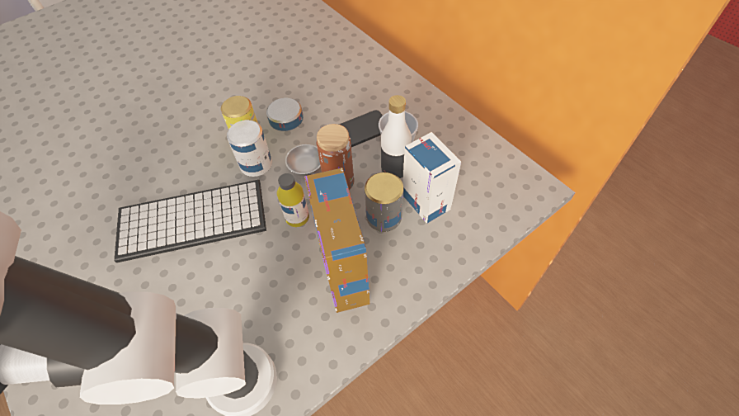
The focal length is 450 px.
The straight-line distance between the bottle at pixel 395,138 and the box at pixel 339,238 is 10.9 inches.
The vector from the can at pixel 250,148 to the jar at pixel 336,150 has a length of 7.7 inches.
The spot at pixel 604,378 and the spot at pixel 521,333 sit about 12.2 inches from each other.
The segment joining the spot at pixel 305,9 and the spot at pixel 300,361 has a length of 41.0 inches.
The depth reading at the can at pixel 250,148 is 36.8 inches.
